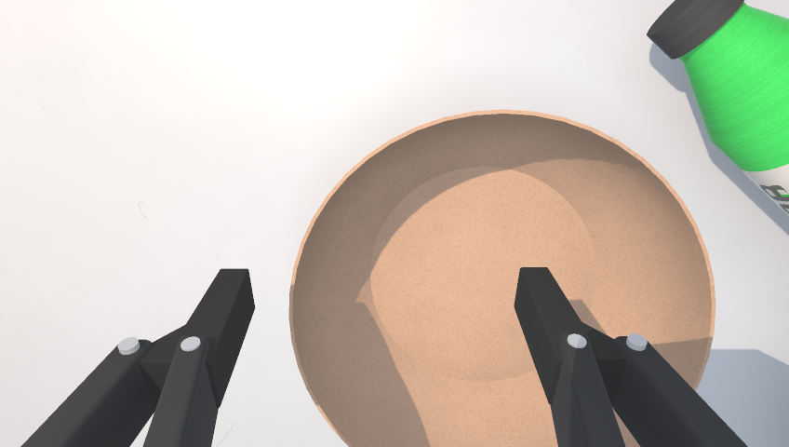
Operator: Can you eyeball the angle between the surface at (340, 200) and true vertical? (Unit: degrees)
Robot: 12
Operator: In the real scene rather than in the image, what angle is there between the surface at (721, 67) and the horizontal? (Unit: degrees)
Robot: 48
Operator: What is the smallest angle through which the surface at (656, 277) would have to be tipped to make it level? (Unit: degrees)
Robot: 65
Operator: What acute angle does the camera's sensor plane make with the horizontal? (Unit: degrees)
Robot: 13
